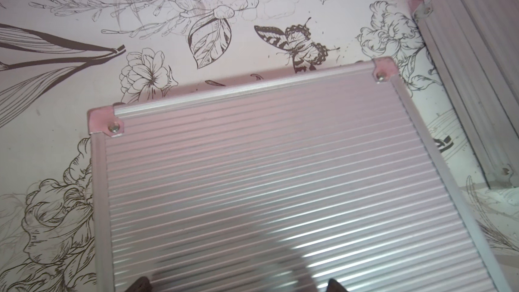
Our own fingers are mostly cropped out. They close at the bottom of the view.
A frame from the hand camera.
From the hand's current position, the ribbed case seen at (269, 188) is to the right.
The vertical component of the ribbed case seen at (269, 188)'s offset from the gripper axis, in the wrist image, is 3.0 centimetres up.
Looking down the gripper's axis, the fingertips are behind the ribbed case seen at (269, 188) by 3.7 centimetres.
